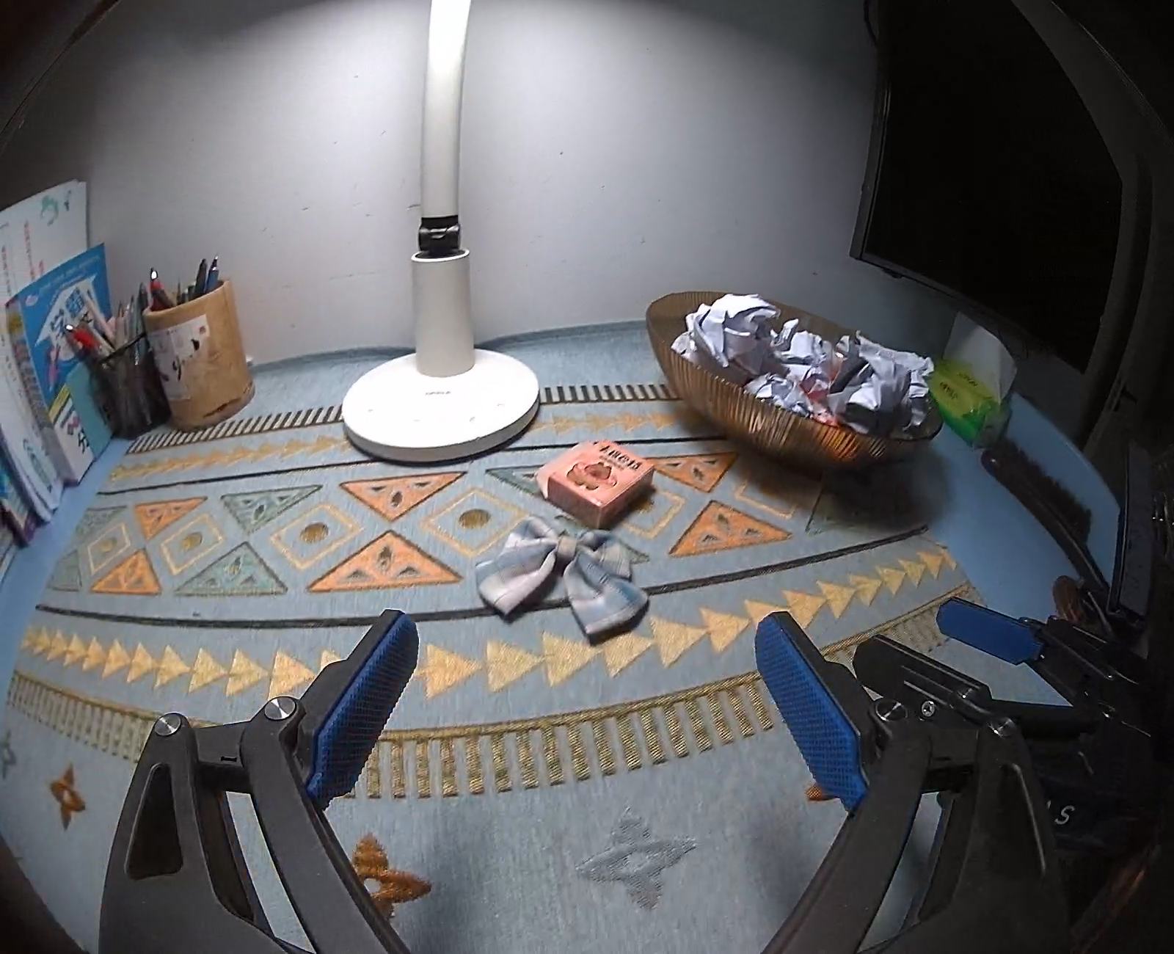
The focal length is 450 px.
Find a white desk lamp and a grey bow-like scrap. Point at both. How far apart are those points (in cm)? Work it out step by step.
White desk lamp: at (442, 402), depth ≈ 32.1 cm
Grey bow-like scrap: at (605, 597), depth ≈ 21.0 cm
Offset in the image plane ≈ 16.4 cm
Depth offset = 32.1 − 21.0 = 11.1 cm
Distance = √(offset in the image plane² + depth offset²) = √(16.4² + 11.1²) = 19.8 cm
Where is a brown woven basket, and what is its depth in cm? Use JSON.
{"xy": [797, 439], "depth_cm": 25.4}
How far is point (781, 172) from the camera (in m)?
0.350
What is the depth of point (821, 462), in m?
0.273
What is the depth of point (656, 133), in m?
0.315
